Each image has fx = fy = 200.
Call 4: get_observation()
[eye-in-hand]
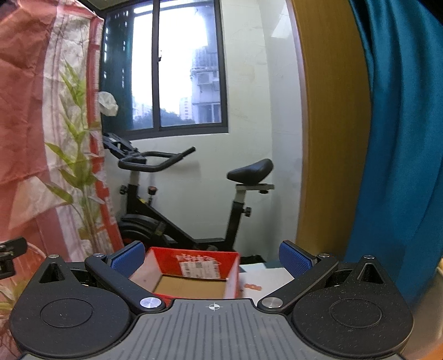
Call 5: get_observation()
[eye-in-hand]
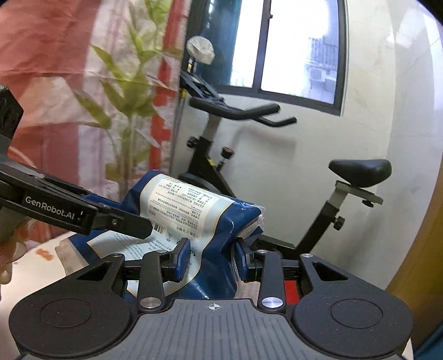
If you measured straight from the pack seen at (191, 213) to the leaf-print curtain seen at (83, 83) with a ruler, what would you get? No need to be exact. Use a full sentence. The real-world distance between the pack seen at (191, 213) and the leaf-print curtain seen at (83, 83) is approximately 20 inches.
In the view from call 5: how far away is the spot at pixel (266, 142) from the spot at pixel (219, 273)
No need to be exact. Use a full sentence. Measured in 3D, the distance from the spot at pixel (219, 273) to the spot at pixel (266, 142) is 39 inches.
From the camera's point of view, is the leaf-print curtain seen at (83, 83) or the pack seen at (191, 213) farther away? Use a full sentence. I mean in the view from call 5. Between the pack seen at (191, 213) and the leaf-print curtain seen at (83, 83), the object deeper in the scene is the leaf-print curtain.
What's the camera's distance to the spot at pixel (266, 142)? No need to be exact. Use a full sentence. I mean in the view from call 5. The spot at pixel (266, 142) has a depth from the camera of 41 inches.
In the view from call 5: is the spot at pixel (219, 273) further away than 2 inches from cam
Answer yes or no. yes
